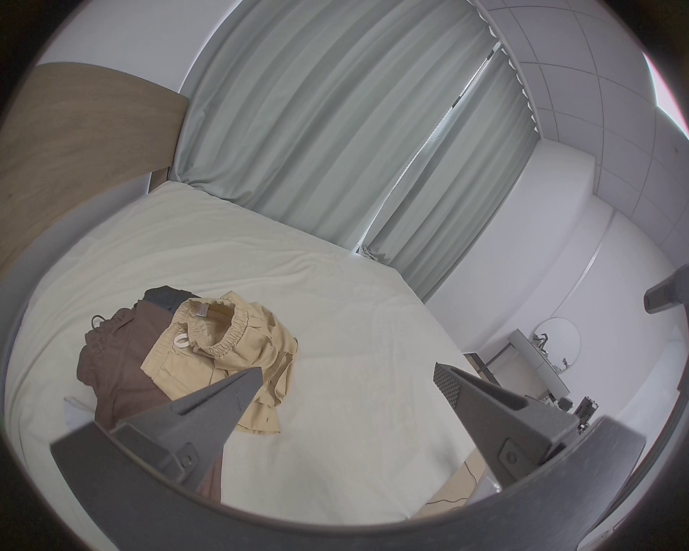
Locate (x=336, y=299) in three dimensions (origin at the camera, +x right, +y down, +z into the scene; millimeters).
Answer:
(-35, 103, 800)

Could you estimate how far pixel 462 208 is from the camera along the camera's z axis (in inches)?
62.59

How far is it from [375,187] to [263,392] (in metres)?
1.34

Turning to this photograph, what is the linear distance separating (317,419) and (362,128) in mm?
1403

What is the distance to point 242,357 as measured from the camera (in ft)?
0.91

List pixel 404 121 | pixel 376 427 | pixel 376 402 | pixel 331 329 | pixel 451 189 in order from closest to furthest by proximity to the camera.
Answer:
pixel 376 427, pixel 376 402, pixel 331 329, pixel 404 121, pixel 451 189

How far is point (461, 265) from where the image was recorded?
6.666ft

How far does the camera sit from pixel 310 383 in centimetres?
42.4

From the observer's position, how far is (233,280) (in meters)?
0.54

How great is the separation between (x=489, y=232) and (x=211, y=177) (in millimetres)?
2656

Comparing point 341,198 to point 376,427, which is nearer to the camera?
point 376,427

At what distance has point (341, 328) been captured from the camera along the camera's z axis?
0.66 metres

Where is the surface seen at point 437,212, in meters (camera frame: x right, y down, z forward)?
(0.862, -0.589, 1.570)

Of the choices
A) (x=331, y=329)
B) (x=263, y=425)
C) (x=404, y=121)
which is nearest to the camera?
(x=263, y=425)

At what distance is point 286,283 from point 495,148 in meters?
2.18

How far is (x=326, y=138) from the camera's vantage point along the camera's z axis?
0.96m

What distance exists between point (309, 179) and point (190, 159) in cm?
74.4

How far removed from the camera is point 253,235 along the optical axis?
834 mm

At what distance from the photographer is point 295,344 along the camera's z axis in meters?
0.44

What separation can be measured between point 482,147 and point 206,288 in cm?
217.3

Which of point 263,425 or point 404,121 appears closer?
point 263,425

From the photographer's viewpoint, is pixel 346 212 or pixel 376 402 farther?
pixel 346 212

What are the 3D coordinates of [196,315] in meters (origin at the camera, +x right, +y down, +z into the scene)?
(-0.323, 0.086, 0.335)
